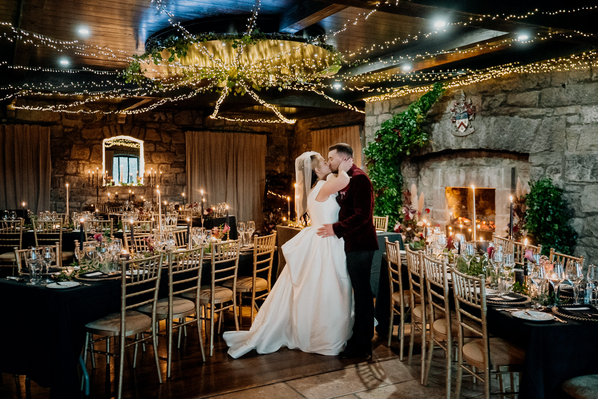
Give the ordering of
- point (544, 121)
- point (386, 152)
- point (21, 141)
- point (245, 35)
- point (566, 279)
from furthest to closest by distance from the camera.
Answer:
point (21, 141)
point (386, 152)
point (544, 121)
point (245, 35)
point (566, 279)

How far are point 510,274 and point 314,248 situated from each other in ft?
5.13

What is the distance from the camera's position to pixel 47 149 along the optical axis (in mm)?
9289

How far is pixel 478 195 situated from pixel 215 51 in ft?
13.9

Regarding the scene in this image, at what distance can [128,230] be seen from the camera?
252 inches

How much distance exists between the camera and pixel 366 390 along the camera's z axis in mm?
3391

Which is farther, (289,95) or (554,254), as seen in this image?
(289,95)

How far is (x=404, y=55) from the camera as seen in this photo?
6.01 m

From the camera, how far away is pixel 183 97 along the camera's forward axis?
7.92m

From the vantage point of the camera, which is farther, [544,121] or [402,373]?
[544,121]

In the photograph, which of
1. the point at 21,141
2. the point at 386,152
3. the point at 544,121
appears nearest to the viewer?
the point at 544,121

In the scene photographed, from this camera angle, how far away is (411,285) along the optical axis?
12.4ft

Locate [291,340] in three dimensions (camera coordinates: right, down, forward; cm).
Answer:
(-7, 126, 420)

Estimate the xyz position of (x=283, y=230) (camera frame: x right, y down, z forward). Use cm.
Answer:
(-19, 39, 591)

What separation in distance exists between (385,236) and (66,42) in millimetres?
4319

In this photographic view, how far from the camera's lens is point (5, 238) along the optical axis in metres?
6.16

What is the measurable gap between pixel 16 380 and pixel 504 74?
6074mm

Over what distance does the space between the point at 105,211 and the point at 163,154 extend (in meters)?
1.78

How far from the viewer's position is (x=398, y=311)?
4305 millimetres

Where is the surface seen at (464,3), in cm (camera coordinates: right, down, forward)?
(125, -148, 357)

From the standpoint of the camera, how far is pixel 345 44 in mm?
5742

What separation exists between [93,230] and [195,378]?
3.30 metres

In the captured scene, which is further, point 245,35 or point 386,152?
point 386,152
